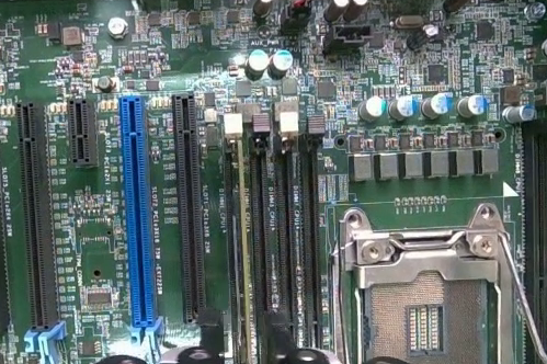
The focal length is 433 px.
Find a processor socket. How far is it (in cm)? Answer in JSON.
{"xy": [423, 312], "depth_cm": 17.9}
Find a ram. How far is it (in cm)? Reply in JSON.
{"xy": [244, 247], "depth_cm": 17.2}
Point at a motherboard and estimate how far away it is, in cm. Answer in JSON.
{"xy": [100, 247], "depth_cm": 17.7}
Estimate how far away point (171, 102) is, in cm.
17.5
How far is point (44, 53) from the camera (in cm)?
17.4
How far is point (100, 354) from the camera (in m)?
0.180
